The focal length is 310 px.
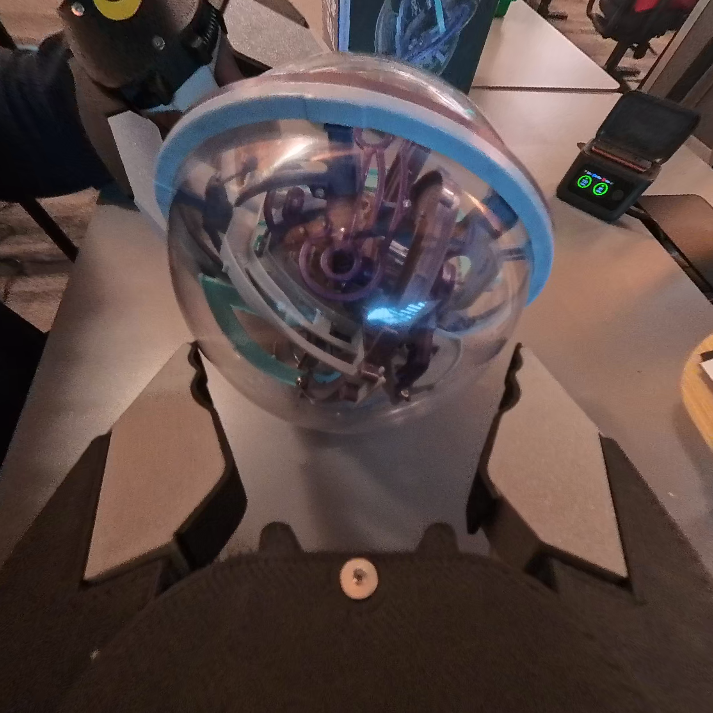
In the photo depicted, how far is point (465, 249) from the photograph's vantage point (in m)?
0.094

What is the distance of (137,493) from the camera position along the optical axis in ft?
0.216

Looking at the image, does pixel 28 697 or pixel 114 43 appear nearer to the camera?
pixel 28 697

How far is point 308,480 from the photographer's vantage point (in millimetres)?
199

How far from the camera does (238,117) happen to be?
8.1 centimetres

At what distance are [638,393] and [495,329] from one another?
23.0 centimetres

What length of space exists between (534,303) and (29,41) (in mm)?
3536

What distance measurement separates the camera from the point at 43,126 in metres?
0.261

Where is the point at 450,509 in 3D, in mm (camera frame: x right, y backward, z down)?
(59, -197, 97)

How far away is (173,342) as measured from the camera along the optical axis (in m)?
0.240

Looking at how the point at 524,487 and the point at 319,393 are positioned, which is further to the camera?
the point at 319,393

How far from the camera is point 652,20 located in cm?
176.1

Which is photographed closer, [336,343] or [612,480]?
[612,480]

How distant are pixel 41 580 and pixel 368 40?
49.1 centimetres

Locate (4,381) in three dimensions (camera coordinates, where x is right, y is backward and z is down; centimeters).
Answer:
(-24.0, -21.5, 1.7)

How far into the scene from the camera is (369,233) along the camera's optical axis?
9.2 centimetres

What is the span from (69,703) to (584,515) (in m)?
0.085

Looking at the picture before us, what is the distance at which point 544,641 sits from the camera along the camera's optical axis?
0.043 m

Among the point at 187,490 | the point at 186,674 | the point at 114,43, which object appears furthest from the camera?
the point at 114,43

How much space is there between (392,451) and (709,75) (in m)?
0.795

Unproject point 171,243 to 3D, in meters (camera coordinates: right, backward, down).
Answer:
(-0.060, -0.103, -0.037)

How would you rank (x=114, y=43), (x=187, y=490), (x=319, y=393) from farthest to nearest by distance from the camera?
(x=114, y=43), (x=319, y=393), (x=187, y=490)

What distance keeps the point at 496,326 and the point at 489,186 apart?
0.143 feet
